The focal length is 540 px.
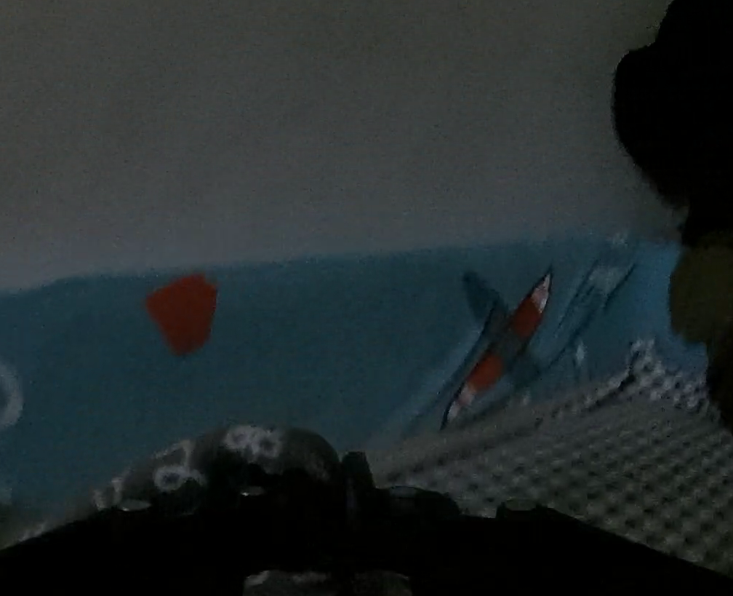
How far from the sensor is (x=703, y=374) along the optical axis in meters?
0.521

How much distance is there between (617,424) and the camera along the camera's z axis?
477 mm

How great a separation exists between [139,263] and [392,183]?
27.0 centimetres

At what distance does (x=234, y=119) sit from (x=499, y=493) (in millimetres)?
394

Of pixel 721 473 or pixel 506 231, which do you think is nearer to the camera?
pixel 721 473

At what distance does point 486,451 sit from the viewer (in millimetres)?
443

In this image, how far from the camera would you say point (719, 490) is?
0.345 meters

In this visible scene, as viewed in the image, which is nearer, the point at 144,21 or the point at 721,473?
the point at 721,473

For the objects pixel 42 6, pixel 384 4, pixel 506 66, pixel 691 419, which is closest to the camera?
pixel 42 6

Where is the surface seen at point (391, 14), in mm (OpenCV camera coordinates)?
(32, -316, 548)

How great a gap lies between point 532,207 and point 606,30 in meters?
0.370

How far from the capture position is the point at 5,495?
310mm

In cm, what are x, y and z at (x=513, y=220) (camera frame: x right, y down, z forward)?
(18.2, -9.6, 65.2)

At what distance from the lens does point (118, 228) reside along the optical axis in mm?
429

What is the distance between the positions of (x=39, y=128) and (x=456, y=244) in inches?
15.83

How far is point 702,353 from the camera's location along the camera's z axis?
522 mm

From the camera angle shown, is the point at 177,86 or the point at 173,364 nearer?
the point at 173,364

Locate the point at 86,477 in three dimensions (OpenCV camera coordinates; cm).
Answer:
(-20.3, 12.9, 34.2)

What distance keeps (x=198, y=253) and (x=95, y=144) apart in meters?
0.136

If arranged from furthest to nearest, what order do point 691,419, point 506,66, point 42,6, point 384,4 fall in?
point 506,66, point 384,4, point 691,419, point 42,6

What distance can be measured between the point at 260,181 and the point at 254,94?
8.6 cm

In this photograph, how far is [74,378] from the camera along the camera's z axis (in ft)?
1.144

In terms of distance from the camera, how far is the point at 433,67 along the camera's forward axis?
58.2 cm
